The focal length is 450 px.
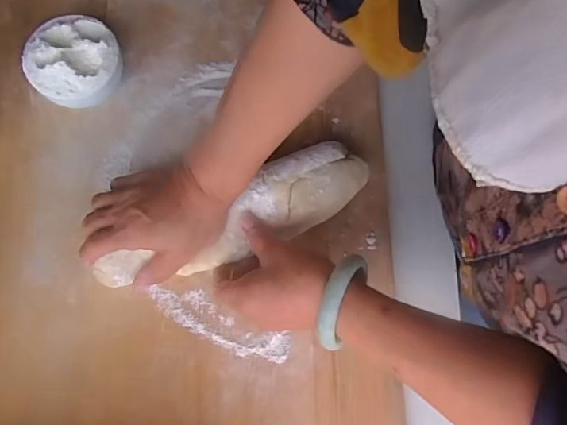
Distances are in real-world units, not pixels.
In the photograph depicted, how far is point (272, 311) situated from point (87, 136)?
0.269 metres

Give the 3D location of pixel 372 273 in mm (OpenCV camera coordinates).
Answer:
(89, 61, 457)

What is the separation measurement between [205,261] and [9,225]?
20.7cm

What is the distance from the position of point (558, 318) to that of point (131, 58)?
449 mm

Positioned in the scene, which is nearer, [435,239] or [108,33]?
[108,33]

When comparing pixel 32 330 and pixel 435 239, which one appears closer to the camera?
pixel 32 330

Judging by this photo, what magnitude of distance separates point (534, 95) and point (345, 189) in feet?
0.941

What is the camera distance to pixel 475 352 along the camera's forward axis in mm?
292

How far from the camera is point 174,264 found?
0.395 metres

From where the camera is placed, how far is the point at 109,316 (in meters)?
0.429

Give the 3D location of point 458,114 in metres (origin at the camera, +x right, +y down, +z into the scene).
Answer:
(0.064, -0.036, 0.167)

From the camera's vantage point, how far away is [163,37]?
0.491 m

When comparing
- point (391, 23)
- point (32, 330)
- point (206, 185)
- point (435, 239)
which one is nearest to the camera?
point (391, 23)

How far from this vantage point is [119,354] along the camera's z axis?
0.427m

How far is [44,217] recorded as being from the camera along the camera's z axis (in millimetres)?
440

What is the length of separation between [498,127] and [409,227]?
0.344 meters

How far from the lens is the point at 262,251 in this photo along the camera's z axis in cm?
38.8

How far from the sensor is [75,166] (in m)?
0.455

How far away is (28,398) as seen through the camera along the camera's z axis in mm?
415

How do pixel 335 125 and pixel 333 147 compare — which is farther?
pixel 335 125

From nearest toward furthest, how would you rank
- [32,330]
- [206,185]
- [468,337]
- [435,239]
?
[468,337] → [206,185] → [32,330] → [435,239]

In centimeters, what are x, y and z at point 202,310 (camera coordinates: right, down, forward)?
(-7.9, 9.5, 43.6)

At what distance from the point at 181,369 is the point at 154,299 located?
7.1 cm
